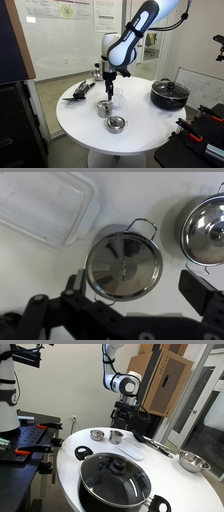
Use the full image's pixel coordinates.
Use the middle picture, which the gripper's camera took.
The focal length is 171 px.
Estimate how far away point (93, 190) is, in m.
0.253
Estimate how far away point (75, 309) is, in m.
0.100
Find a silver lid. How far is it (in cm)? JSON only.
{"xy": [139, 277], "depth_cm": 21.4}
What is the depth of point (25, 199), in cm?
25.9
